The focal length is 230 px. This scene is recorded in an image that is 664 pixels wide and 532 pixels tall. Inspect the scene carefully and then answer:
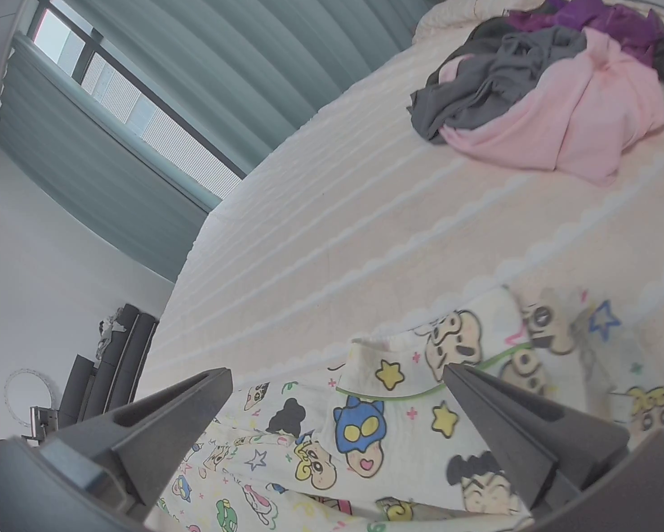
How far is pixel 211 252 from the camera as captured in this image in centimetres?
77.0

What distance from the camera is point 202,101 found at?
3.792ft

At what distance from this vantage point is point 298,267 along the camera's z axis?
34.9 centimetres

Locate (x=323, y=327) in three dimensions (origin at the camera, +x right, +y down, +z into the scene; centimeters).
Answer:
(-1.0, 6.8, 25.2)

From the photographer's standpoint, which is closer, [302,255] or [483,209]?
[483,209]

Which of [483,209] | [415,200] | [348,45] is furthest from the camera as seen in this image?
[348,45]

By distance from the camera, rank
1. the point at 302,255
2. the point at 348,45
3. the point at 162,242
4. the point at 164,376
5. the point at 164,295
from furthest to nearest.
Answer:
1. the point at 164,295
2. the point at 162,242
3. the point at 348,45
4. the point at 164,376
5. the point at 302,255

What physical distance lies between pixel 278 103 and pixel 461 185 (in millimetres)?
1443

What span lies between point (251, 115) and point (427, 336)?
1.612 meters

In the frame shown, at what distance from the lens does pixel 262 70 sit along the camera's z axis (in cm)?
107.6

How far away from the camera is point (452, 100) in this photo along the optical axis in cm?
22.6

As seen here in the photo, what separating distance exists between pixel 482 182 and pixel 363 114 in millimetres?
485

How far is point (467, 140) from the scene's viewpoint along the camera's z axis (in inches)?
8.51

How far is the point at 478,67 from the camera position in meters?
0.193

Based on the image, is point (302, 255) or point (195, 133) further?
point (195, 133)

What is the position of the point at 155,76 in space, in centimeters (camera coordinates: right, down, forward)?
(-113.6, -119.2, 96.8)

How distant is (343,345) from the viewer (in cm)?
22.1

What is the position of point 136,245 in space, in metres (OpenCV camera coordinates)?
(-2.027, -0.189, 1.950)

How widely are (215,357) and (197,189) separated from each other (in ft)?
5.675

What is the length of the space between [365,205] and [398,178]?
0.061 meters

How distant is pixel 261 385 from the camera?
26.1 centimetres

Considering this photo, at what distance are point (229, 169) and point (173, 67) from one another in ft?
2.734
